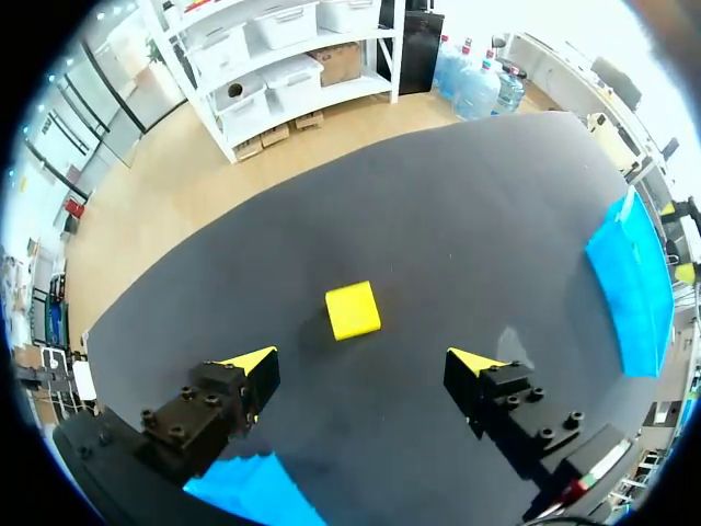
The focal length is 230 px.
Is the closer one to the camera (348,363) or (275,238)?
(348,363)

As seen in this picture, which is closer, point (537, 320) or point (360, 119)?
point (537, 320)

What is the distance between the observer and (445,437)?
0.140 metres

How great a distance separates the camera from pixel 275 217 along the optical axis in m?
0.200

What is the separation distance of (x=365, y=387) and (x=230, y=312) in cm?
12.7

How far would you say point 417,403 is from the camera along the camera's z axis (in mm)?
151

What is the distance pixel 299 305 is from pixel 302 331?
0.069 ft

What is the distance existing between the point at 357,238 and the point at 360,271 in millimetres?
29

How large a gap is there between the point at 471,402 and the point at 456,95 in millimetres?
1708

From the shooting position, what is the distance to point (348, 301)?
0.147m

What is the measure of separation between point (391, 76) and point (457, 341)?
1518 mm

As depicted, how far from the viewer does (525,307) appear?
0.170 meters

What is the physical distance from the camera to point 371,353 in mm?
164

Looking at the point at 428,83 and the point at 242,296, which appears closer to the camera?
the point at 242,296

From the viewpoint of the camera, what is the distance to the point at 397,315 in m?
0.172

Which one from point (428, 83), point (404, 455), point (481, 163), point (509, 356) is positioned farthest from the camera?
point (428, 83)

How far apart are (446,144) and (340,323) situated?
224 millimetres

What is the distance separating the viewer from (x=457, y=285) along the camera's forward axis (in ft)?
0.584

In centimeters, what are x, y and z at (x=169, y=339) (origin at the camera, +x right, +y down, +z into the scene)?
(-19.1, 7.1, 16.2)

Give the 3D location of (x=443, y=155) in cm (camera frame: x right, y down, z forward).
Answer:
(8.9, -12.3, 21.9)

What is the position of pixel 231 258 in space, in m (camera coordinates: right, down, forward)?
(-0.119, -0.009, 0.189)

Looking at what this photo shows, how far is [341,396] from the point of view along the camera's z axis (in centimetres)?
15.4

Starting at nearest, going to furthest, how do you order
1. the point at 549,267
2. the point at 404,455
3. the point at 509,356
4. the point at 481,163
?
1. the point at 404,455
2. the point at 509,356
3. the point at 549,267
4. the point at 481,163
